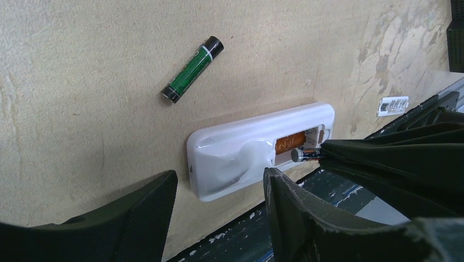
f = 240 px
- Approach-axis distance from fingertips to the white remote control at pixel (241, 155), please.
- 9 millimetres
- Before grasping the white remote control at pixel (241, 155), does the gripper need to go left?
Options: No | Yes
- No
